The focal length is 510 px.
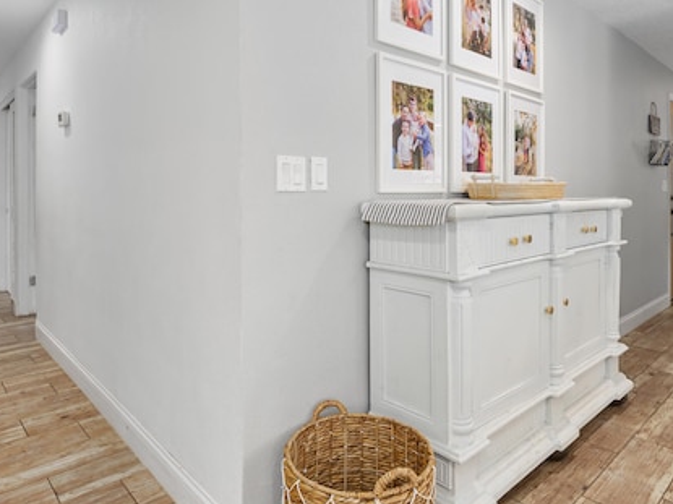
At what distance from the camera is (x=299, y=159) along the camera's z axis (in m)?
1.62

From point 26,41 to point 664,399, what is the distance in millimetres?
4993

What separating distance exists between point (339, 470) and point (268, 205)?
894 millimetres

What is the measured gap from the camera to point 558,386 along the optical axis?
2131 millimetres

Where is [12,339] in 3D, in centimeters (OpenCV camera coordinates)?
(-240, 64, 384)

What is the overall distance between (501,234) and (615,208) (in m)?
1.13

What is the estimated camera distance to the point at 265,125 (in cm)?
154

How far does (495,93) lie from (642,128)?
2488 mm

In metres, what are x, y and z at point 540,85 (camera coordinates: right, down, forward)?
(1.16, -0.95, 2.83)

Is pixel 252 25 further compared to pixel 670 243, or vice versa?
pixel 670 243

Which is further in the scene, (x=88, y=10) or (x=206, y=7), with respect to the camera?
(x=88, y=10)

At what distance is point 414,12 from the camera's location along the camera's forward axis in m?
1.97

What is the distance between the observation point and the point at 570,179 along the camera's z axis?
320 cm

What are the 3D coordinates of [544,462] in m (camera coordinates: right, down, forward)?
(0.84, 0.85, 2.12)

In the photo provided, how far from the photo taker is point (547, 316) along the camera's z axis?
6.85ft

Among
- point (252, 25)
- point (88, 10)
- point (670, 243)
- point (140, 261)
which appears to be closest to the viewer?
point (252, 25)

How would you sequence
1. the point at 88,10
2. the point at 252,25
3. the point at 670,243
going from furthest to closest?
the point at 670,243 → the point at 88,10 → the point at 252,25

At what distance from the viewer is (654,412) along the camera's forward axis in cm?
261

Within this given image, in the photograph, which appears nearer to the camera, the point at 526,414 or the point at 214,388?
the point at 214,388

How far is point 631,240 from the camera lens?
3989 mm

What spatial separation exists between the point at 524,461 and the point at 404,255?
3.02 ft

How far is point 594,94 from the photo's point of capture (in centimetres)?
343

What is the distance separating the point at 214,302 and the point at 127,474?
949 mm
